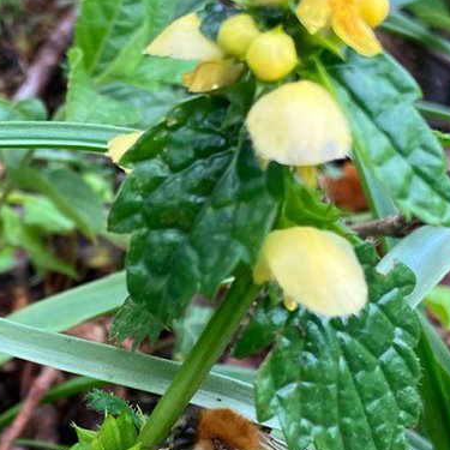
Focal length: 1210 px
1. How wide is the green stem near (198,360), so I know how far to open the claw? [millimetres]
5 mm.
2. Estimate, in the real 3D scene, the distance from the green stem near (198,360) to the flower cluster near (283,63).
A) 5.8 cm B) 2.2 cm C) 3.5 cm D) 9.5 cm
A) 5.8 cm
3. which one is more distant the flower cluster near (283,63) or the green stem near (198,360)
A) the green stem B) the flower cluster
A) the green stem
